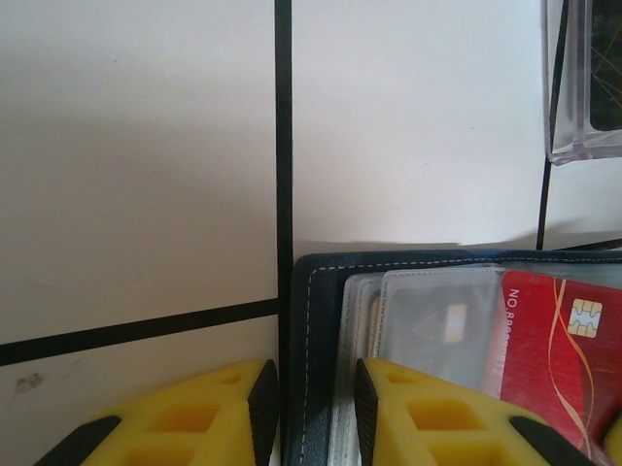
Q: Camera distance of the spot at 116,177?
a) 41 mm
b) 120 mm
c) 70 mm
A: c)
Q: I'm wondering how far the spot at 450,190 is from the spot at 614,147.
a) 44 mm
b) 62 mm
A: b)
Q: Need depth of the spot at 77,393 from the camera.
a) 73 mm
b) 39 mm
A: a)
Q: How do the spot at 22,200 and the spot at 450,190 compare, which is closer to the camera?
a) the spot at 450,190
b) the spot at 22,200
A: b)
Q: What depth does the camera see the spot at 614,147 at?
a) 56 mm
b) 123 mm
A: b)
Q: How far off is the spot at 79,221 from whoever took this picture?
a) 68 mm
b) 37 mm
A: a)
